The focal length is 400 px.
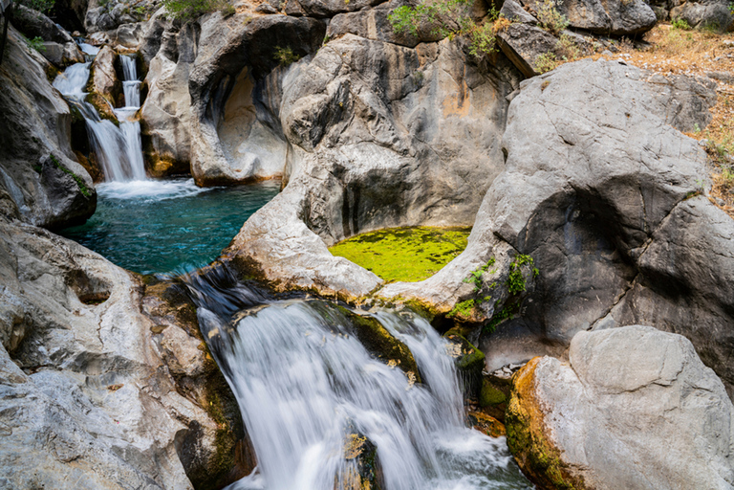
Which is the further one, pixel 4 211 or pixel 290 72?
pixel 290 72

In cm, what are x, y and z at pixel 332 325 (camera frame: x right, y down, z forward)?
(-48, 112, 555)

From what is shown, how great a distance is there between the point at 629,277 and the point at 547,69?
13.8 feet

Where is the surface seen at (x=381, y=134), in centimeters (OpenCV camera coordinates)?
(35, -258, 940)

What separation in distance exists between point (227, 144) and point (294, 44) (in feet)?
14.1

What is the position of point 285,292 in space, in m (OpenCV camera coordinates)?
(-1.27, 0.74, 6.27)

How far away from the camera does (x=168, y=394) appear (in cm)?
403

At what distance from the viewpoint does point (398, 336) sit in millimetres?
5625

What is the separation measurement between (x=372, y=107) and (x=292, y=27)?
3537mm

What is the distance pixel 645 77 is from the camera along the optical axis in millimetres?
6734

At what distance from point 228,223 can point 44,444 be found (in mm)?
7481

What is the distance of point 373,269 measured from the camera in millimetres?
7441

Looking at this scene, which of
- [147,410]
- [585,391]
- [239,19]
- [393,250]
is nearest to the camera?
[147,410]

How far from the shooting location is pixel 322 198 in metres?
8.46

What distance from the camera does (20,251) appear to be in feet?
14.5

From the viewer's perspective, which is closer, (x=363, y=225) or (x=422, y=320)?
(x=422, y=320)

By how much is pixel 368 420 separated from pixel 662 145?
5.73m

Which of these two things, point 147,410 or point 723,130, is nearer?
point 147,410

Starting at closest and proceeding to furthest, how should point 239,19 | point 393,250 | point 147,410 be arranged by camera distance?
1. point 147,410
2. point 393,250
3. point 239,19

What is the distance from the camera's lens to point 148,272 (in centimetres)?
650

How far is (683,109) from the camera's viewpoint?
6340mm

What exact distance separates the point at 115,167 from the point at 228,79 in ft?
14.6

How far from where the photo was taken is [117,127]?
12.8m
